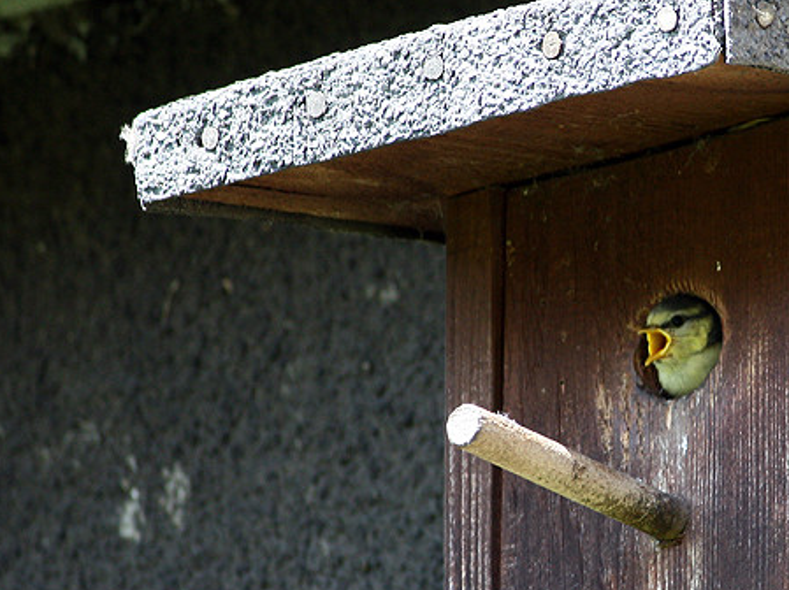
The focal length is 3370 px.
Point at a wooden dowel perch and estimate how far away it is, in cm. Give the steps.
Location: (566, 473)
Endpoints: (450, 418), (686, 527)
Apparent size = √((686 − 450)² + (527 − 418)²) = 260 px
True size ≈ 7.5 cm
Depth = focal length × true size ÷ apparent size = 3370 × 7.5 ÷ 260 = 97.2 cm
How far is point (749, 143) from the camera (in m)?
1.018
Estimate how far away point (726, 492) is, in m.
1.010
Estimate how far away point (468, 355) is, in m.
1.100
